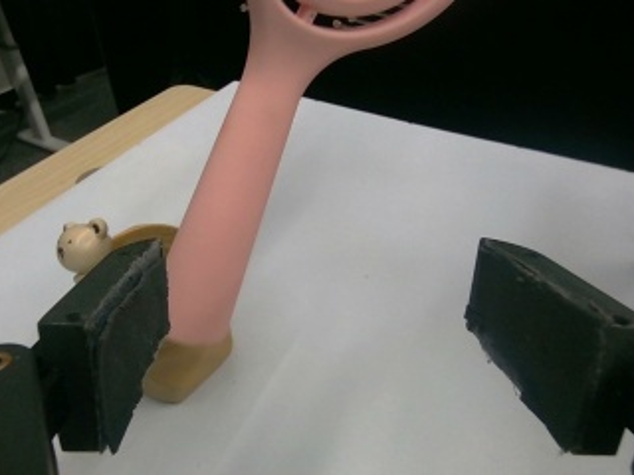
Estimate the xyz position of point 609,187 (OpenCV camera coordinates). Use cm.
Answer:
(29.3, -5.1, 45.6)

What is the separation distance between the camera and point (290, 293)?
31.9 centimetres

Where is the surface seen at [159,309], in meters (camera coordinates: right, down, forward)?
(-0.033, 0.015, 0.088)

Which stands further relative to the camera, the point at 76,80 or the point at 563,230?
the point at 76,80

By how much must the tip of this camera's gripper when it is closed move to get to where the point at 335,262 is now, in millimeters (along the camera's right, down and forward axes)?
(14, 12, 234)

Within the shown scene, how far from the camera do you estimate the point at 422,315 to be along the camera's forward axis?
0.32 metres

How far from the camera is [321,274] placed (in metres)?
0.34

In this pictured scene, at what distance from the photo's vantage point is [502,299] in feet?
0.29

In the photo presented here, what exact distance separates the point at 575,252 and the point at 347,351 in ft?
0.75

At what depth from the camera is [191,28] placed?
122.9cm

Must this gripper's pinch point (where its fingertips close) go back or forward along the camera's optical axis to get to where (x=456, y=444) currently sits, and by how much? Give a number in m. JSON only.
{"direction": "forward", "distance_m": 0.135}

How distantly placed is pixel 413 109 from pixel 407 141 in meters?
0.43

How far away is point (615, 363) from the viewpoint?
6.9cm

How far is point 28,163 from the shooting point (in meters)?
1.61

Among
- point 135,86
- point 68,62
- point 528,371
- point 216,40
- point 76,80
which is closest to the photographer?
point 528,371

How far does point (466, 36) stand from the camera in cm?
77.8

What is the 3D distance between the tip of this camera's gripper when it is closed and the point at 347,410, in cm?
17.3

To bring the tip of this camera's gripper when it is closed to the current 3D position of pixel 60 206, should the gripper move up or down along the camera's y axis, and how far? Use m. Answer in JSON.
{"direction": "up", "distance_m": 0.036}

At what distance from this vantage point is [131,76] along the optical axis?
144.6 cm

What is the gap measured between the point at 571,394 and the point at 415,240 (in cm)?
30.6

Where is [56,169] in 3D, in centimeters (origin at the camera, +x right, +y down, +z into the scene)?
(-28.9, -7.6, 45.3)

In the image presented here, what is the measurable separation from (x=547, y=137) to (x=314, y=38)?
2.695 ft

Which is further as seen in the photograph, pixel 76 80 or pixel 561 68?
pixel 76 80

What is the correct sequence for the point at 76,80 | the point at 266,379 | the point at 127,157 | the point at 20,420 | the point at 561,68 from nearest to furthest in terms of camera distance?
the point at 20,420
the point at 266,379
the point at 127,157
the point at 561,68
the point at 76,80

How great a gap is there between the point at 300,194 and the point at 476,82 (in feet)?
1.86

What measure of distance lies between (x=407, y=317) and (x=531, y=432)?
0.10 meters
